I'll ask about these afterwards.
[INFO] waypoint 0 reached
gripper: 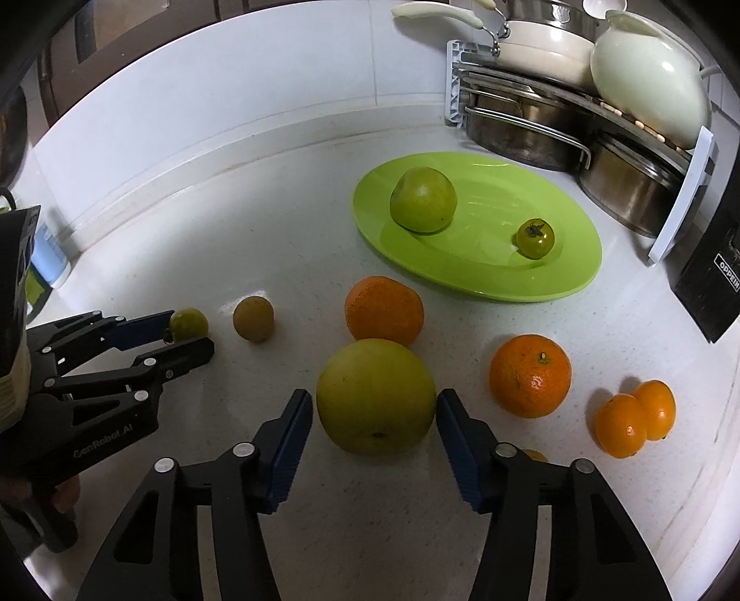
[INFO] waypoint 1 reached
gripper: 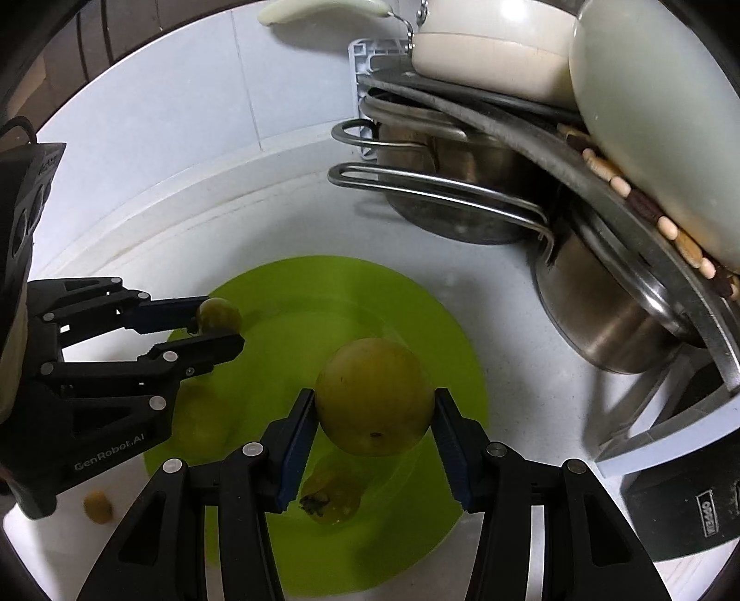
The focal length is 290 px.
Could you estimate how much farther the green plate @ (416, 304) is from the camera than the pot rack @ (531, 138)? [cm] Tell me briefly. 7.8 centimetres, approximately.
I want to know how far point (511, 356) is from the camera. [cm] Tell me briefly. Roughly 17.6 centimetres from the viewpoint.
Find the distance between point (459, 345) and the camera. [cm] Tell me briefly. About 16.1 centimetres from the camera.
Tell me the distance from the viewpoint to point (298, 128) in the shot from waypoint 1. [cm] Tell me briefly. I'd estimate 28.3 centimetres.
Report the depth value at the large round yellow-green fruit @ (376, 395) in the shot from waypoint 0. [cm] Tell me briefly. It's 9.7 centimetres away.
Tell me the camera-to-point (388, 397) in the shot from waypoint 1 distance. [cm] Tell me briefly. That's 9.5 centimetres.
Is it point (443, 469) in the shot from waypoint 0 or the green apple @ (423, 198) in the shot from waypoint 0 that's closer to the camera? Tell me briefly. Point (443, 469) in the shot from waypoint 0, I think.
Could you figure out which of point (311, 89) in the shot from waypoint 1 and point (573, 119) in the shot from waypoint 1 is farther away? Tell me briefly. Point (311, 89) in the shot from waypoint 1, by depth.
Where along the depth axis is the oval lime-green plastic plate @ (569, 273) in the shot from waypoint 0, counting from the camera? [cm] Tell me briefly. About 16.4 centimetres.
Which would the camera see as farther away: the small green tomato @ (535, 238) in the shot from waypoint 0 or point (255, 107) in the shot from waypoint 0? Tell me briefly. The more distant is point (255, 107) in the shot from waypoint 0.
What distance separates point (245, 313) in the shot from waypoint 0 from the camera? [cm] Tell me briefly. Somewhere near 15.2 centimetres.
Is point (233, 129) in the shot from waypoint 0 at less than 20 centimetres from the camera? No
